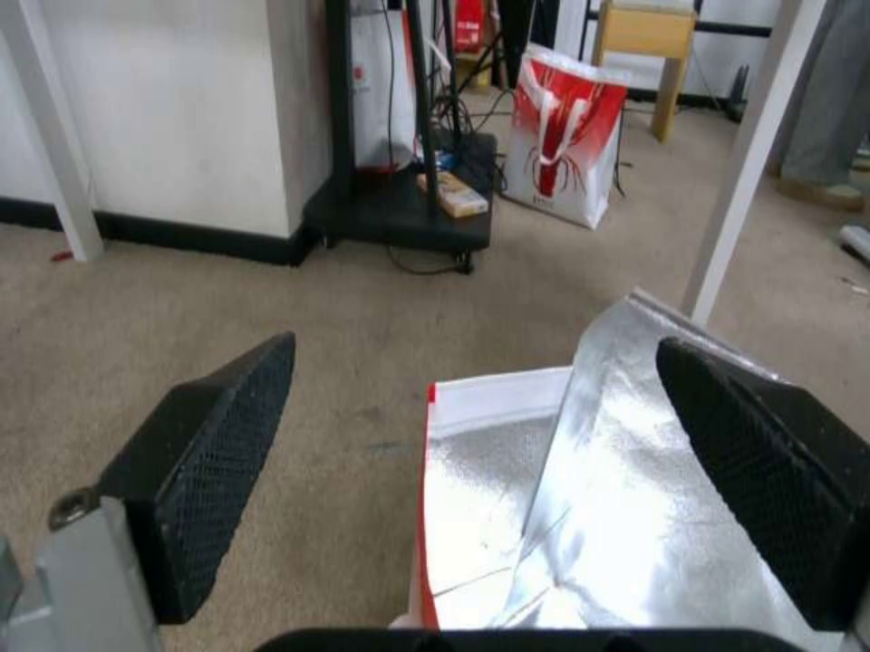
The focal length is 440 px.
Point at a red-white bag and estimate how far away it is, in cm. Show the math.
Position in the image: (560, 164)
Endpoints: (512, 127), (616, 145)
Apparent size = √((616 − 512)² + (145 − 127)²) = 106 px
True size ≈ 27.8 cm
Distance = focal length × true size / apparent size = 440 × 27.8 / 106 = 115.4 cm
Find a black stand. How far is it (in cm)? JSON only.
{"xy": [388, 211], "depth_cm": 100.0}
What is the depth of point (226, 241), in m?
0.947
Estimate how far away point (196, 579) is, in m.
0.072
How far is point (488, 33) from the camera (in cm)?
236.0
